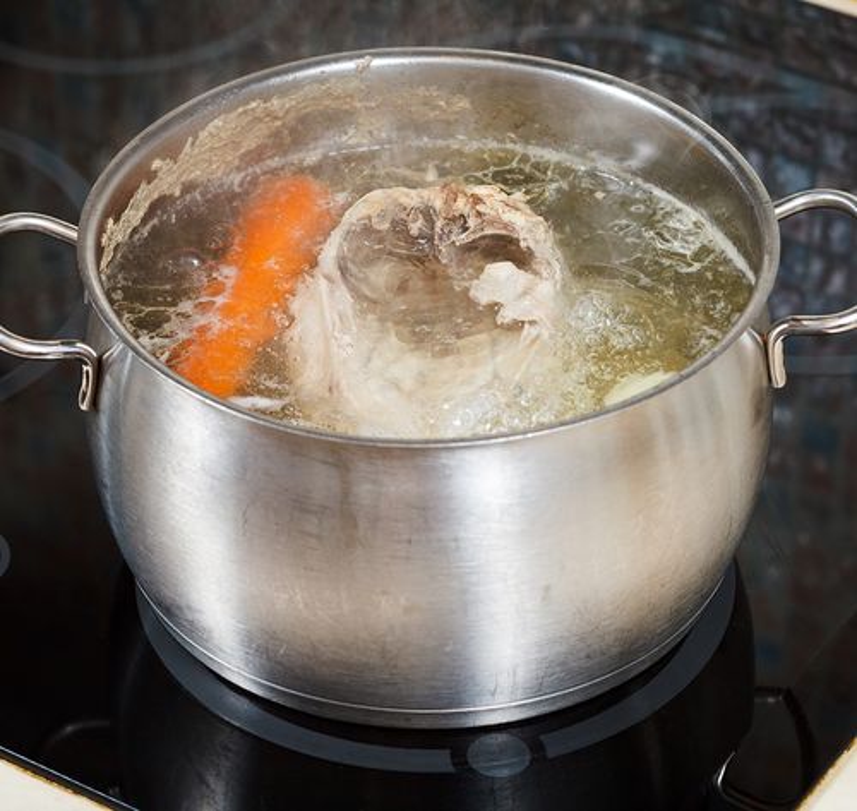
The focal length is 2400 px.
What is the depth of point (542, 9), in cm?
99.3
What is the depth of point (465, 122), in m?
0.843
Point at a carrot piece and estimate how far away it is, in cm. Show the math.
Pixel: (257, 282)
Opposite edges: (201, 388), (309, 177)
Apparent span = √((309 − 201)² + (388 − 177)²) = 237 px
Real span ≈ 7.9 cm
Distance from the camera = focal length × real span ÷ apparent span = 2400 × 7.9 ÷ 237 = 80.0 cm
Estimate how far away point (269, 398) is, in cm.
74.6
